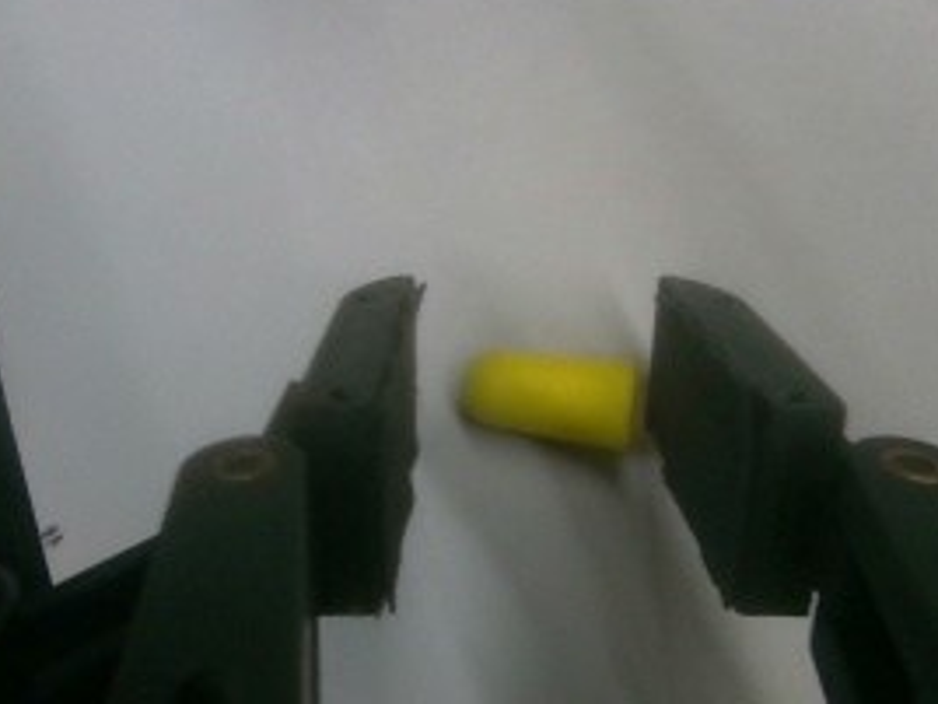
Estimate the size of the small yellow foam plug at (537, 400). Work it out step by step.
True span ≈ 2.6 cm
Opposite edges: (459, 394), (641, 408)
Apparent span = sqrt((641 - 459)^2 + (408 - 394)^2) = 183 px
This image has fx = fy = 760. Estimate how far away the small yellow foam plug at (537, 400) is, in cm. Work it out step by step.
Distance from the camera = focal length * true span / apparent span = 760 * 2.6 / 183 = 10.8 cm
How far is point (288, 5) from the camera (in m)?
0.142
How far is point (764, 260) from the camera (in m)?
0.122
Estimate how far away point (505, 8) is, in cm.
13.9
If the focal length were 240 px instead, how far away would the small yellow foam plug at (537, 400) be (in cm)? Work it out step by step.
Distance from the camera = focal length * true span / apparent span = 240 * 2.6 / 183 = 3.4 cm
